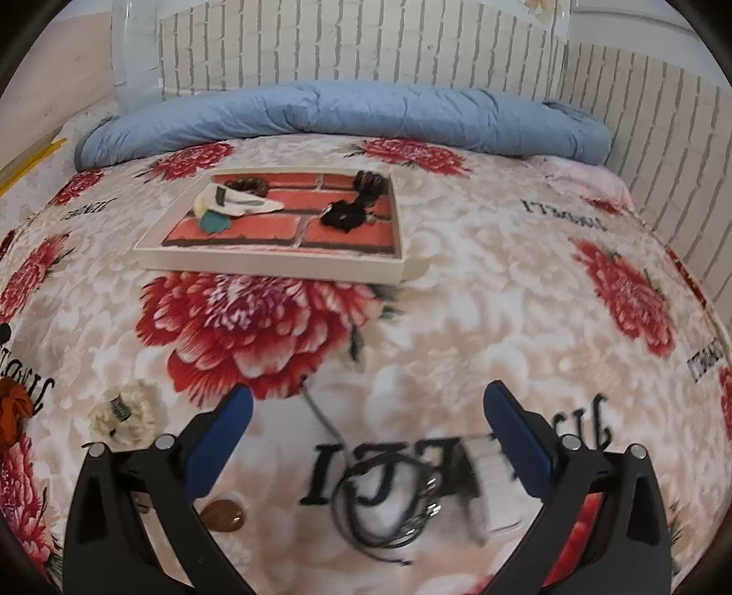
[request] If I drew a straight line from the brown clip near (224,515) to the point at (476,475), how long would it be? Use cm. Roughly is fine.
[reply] 18cm
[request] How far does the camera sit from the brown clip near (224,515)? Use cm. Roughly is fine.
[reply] 13cm
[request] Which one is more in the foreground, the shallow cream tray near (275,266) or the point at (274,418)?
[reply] the point at (274,418)
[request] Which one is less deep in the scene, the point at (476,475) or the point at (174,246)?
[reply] the point at (476,475)
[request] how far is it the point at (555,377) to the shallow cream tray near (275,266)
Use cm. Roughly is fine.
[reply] 31cm
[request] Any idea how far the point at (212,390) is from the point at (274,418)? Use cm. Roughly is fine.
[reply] 6cm
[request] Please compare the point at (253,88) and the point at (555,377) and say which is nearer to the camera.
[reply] the point at (555,377)
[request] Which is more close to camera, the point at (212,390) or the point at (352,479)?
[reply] the point at (352,479)
